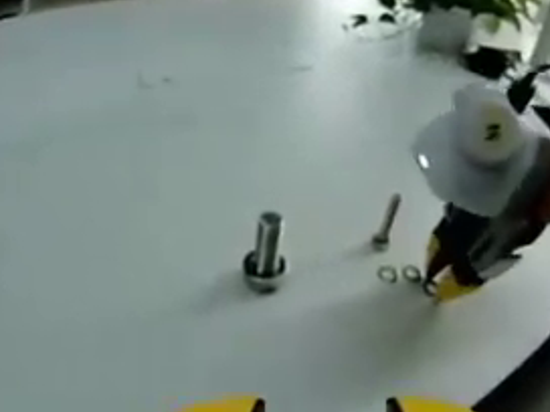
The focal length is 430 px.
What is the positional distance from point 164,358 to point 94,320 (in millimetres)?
66

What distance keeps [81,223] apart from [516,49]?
1.208 metres

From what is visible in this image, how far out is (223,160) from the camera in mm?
476

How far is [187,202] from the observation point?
41.6 cm

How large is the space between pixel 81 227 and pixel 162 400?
18.9cm

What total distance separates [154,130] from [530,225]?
1.397 feet

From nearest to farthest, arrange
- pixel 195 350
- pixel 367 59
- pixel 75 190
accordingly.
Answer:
pixel 195 350
pixel 75 190
pixel 367 59

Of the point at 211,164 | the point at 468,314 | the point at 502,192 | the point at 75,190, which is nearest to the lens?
the point at 502,192

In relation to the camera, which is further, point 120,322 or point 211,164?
point 211,164

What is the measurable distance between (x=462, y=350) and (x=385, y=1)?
82.8 centimetres

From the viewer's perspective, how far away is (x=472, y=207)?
0.240 metres

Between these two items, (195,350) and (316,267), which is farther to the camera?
(316,267)

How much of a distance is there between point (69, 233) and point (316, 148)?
303 mm

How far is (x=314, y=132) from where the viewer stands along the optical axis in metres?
0.551

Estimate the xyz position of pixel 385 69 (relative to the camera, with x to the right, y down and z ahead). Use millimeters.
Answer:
(208, -264, 778)

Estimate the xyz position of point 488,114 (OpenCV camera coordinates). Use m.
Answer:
(0.110, -0.049, 0.199)

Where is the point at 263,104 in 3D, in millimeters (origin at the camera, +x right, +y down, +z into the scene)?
(-17, -144, 595)

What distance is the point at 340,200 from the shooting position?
0.446 metres

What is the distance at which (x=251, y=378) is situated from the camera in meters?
0.282

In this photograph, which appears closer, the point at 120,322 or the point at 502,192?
the point at 502,192

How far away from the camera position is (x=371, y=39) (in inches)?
36.57

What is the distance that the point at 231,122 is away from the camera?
545 mm

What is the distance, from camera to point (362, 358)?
0.302 meters
